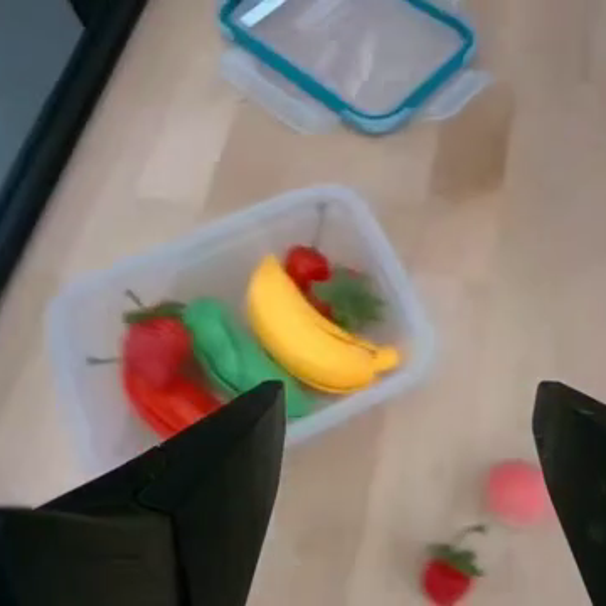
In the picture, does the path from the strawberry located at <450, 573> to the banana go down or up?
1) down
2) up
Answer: 2)
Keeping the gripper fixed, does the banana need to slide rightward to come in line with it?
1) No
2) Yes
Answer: 2)
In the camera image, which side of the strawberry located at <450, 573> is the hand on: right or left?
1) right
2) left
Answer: 2)
